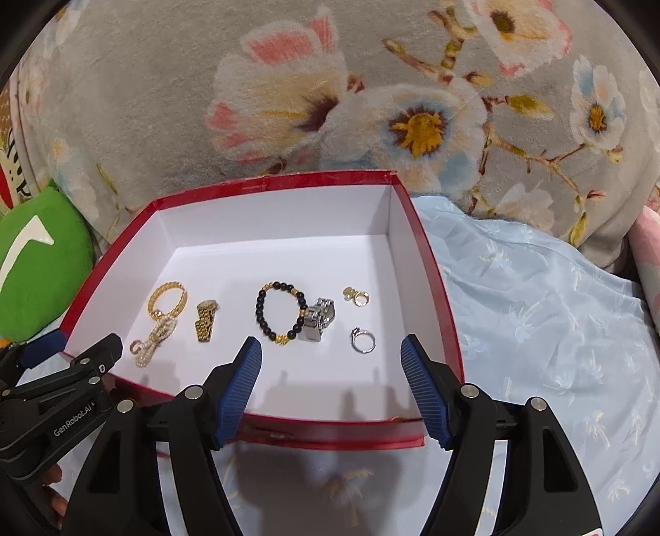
[request] How far does the camera sit from the spot at pixel (352, 289)? Round it. Answer in a sentence.
[reply] By my estimate, the spot at pixel (352, 289) is 10 inches from the camera.
[request] Tell me the distance from the viewpoint to the spot at pixel (165, 119). Round it. Answer in a sentence.
[reply] The estimated depth of the spot at pixel (165, 119) from the camera is 9 inches.
[request] Depth to the spot at pixel (174, 114), please. Round it. Answer in a sentence.
[reply] The z-distance from the camera to the spot at pixel (174, 114) is 9 inches.
[request] I want to know how far the spot at pixel (364, 113) is from the camera. Round it. Answer in a sentence.
[reply] Seen from the camera, the spot at pixel (364, 113) lies at a depth of 10 inches.
[request] Kindly provide the distance between the red box at pixel (441, 302) and the spot at pixel (140, 256). Round it. Answer in a sentence.
[reply] The real-world distance between the red box at pixel (441, 302) and the spot at pixel (140, 256) is approximately 13 inches.
